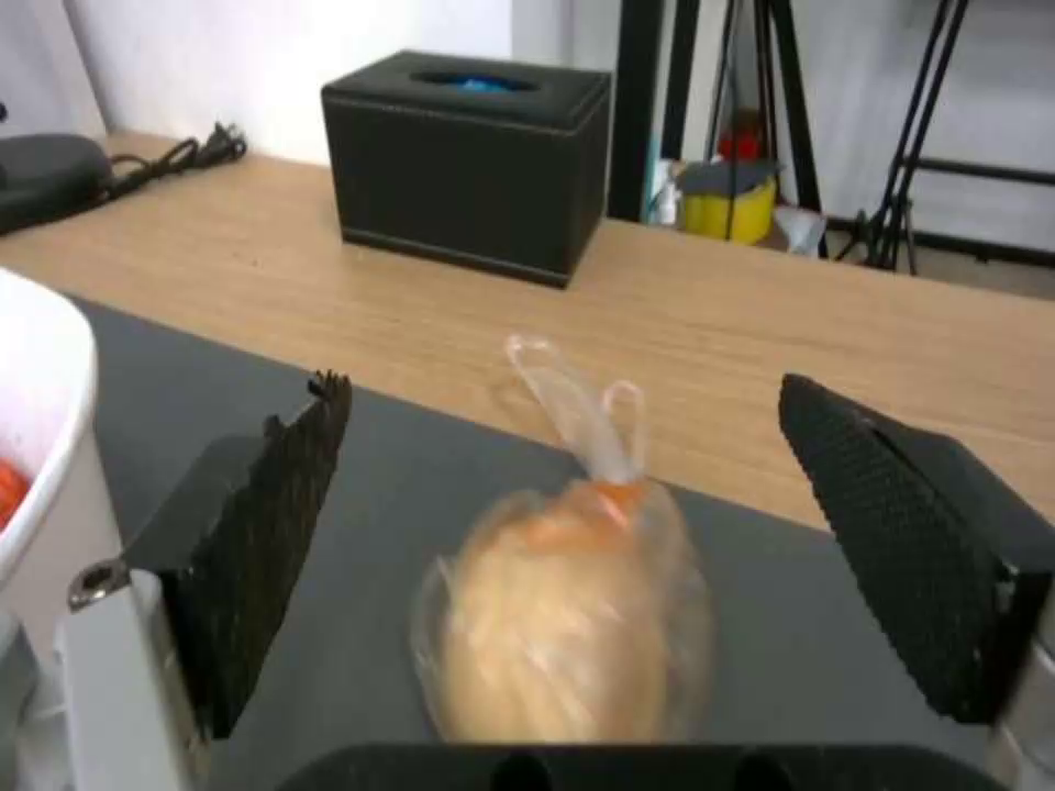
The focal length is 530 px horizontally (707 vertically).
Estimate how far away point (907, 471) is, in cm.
8.8
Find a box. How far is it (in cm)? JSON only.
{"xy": [468, 160], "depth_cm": 37.0}
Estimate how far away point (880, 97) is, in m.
2.185
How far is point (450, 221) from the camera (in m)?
0.392
